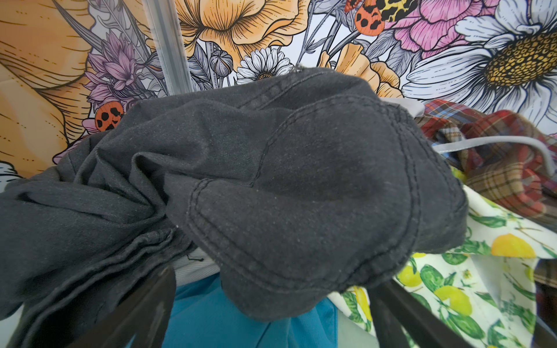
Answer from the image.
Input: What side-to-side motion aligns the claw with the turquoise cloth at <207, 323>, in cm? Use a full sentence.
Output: The off-center distance of the turquoise cloth at <207, 323> from the gripper centerline is 3.5 cm to the left.
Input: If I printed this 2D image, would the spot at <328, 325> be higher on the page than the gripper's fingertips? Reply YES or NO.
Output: NO.
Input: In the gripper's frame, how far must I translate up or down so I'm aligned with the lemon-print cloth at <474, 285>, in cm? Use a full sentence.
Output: The up/down move of the end effector in its own frame that lines it up with the lemon-print cloth at <474, 285> is 7.6 cm down.
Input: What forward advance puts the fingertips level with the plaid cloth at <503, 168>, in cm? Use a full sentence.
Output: Along the tool axis, the plaid cloth at <503, 168> sits beyond the tool tip by 8.1 cm.
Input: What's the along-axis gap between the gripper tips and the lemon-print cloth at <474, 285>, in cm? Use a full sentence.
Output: Counting only the direction the gripper points, the lemon-print cloth at <474, 285> is ahead of the jaw tips by 4.7 cm.
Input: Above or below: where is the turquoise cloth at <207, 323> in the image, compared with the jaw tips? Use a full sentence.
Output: In the image, the turquoise cloth at <207, 323> is below the jaw tips.
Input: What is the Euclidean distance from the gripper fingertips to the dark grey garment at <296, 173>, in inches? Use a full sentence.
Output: From the end effector fingertips to the dark grey garment at <296, 173> it is 2.2 in.
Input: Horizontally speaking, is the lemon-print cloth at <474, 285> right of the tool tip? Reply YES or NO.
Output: YES
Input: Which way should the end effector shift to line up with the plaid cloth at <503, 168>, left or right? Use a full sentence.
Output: Aligning the TCP with the plaid cloth at <503, 168> requires a shift to the right.
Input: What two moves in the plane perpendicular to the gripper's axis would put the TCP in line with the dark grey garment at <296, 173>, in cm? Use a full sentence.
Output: Aligning the claw with the dark grey garment at <296, 173> in the end effector's frame takes 1.6 cm to the right and 3.2 cm up.
